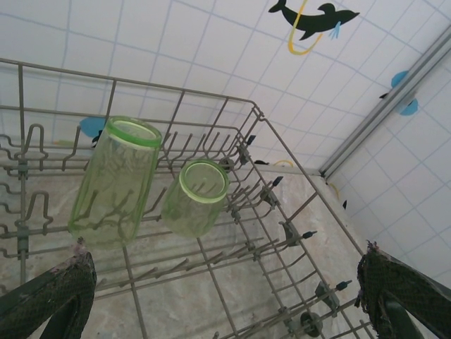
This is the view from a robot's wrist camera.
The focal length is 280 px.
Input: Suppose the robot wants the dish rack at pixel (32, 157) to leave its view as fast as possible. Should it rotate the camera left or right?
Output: right
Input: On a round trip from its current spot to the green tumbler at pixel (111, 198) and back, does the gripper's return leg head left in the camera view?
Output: no
